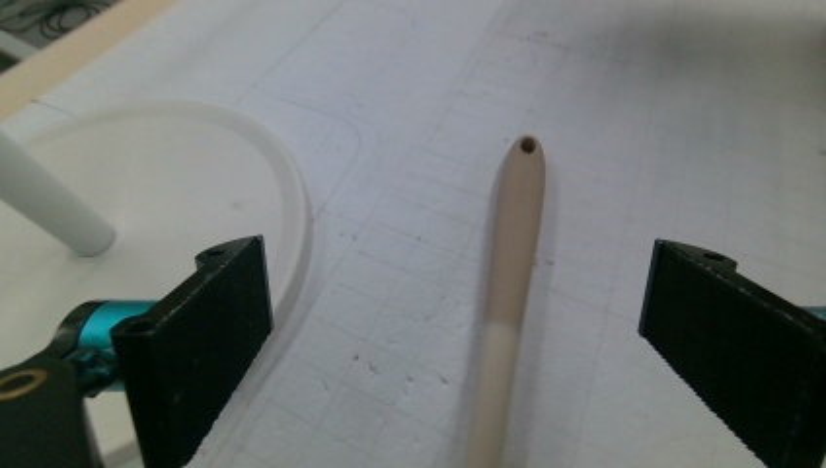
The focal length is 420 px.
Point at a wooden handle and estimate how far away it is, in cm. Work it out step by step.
Location: (517, 219)
Endpoints: (488, 300), (525, 305)
Size in the image = √((525 − 488)² + (305 − 300)²) = 37 px
Actual size ≈ 1.7 cm
Distance = focal length × actual size / size in the image = 420 × 1.7 / 37 = 19.3 cm
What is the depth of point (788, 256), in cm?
20.9
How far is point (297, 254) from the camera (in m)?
0.20
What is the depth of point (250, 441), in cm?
16.5
